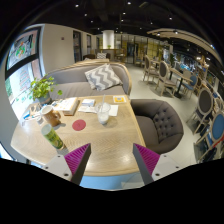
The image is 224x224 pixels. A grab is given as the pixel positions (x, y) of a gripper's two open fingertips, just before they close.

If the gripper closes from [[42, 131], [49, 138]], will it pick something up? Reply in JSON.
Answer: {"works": true}

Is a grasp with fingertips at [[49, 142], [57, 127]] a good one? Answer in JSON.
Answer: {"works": false, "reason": "slips"}

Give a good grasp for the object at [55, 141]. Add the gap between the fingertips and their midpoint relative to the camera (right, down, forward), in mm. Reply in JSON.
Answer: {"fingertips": [[42, 137], [54, 126]], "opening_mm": 84, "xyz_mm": [-288, 93, 302]}

